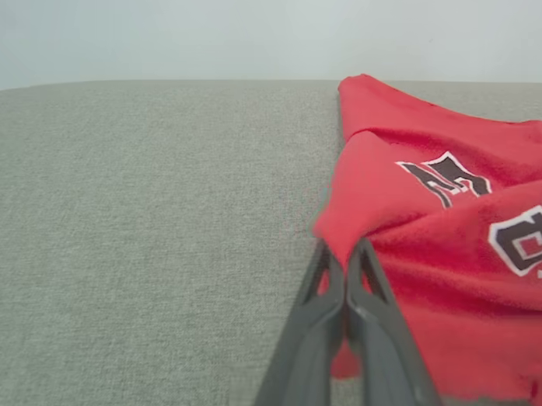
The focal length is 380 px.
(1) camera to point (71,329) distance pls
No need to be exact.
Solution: It's roughly 18cm from the lens.
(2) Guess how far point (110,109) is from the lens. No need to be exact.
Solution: Depth: 34cm.
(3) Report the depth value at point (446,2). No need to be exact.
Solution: It's roughly 49cm from the lens.
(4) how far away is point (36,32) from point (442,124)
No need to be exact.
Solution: roughly 54cm
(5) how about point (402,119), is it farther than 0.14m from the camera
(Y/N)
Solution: Y
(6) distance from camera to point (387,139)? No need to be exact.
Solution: About 24cm from the camera.
